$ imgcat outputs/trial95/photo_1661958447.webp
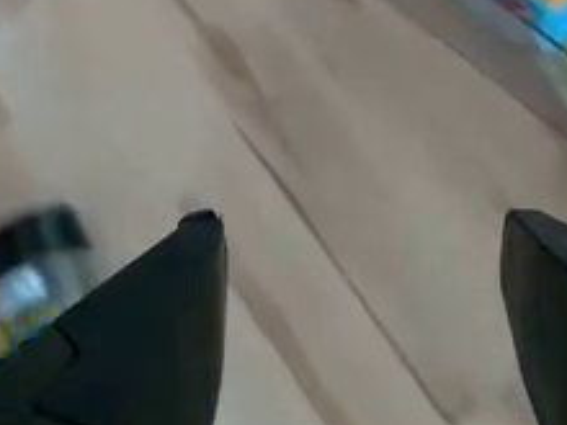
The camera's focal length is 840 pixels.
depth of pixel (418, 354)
That's 0.381 m.
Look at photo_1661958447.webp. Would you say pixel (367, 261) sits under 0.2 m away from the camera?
no
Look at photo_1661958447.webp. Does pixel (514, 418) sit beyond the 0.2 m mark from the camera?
yes
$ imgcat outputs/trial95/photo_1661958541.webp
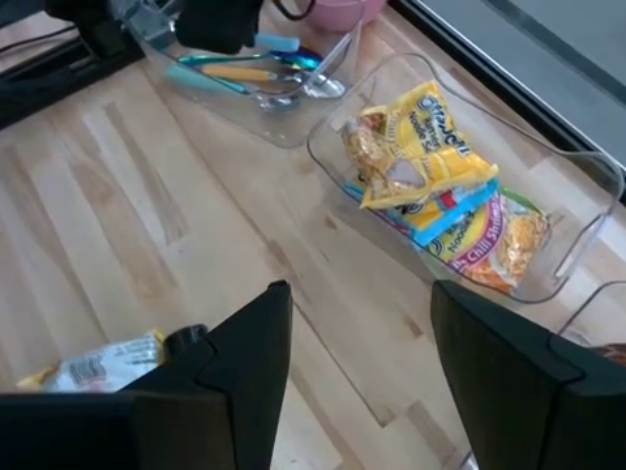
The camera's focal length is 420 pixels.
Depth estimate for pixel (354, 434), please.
Its depth is about 0.383 m.
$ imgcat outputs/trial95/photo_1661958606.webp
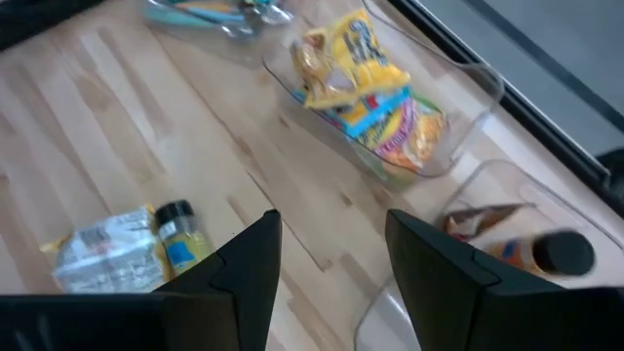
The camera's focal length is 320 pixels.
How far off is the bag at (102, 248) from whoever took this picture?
0.358 m from the camera.
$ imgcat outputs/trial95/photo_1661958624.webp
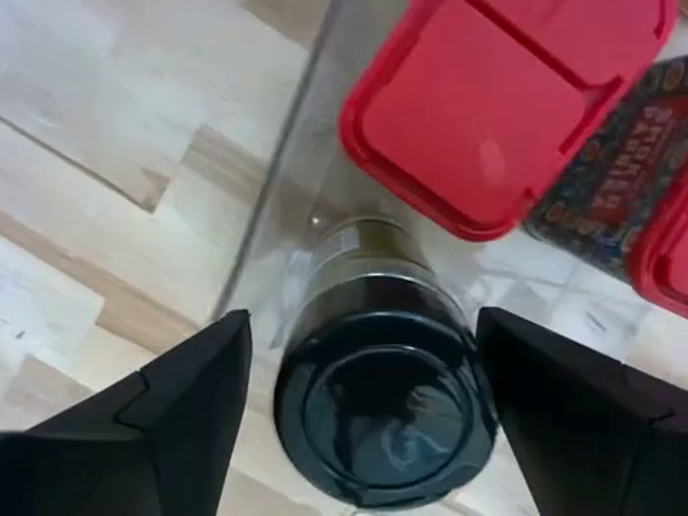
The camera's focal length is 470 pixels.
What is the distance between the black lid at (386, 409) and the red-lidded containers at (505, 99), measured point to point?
About 0.066 m apart.
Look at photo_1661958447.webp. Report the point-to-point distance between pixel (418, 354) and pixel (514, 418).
I get 0.049 m.
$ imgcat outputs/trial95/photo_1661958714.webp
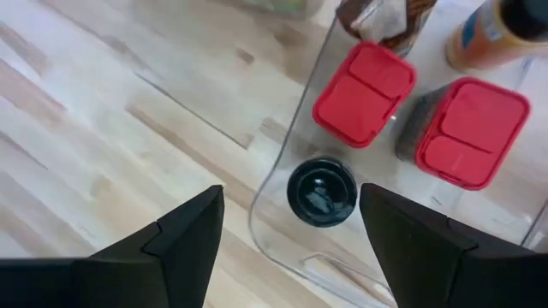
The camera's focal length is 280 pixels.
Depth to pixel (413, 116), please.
Roughly 0.248 m from the viewpoint.
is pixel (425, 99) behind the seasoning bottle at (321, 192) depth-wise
yes
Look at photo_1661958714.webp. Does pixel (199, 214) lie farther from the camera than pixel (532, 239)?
no
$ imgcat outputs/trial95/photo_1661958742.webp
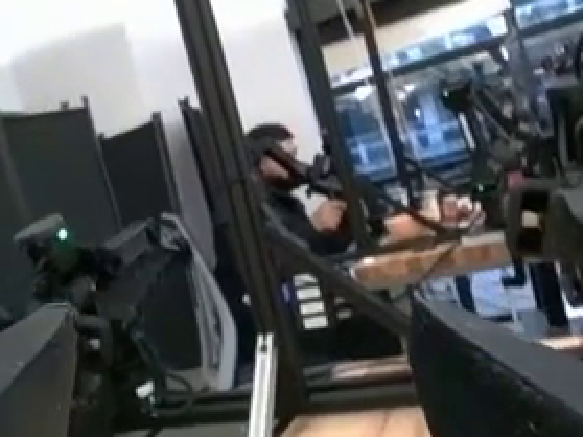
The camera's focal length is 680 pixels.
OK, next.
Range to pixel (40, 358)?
About 0.086 m.
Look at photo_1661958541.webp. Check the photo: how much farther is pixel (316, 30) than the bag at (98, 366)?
Close to 0.218 m.
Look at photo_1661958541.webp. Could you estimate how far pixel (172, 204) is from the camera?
About 0.499 m from the camera.
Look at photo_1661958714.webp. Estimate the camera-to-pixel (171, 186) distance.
Around 0.324 m.
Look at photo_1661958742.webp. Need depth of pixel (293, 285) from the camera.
The camera is 0.820 m from pixel (293, 285).
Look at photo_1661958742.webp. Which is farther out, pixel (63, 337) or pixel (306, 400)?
The more distant is pixel (306, 400).
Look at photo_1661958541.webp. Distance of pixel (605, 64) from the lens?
Approximately 1.658 m.
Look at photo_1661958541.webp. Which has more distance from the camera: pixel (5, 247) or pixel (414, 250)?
The more distant is pixel (5, 247).
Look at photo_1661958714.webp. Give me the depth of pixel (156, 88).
The camera is 0.320 m from pixel (156, 88).
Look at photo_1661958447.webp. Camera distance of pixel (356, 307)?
I'd say 0.385 m.
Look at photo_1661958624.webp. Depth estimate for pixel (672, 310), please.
Around 0.112 m.
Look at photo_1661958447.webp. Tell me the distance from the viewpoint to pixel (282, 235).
The depth is 0.393 m.
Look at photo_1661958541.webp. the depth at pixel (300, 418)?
Depth: 0.392 m.
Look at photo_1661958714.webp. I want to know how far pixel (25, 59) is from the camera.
0.365 m, roughly.
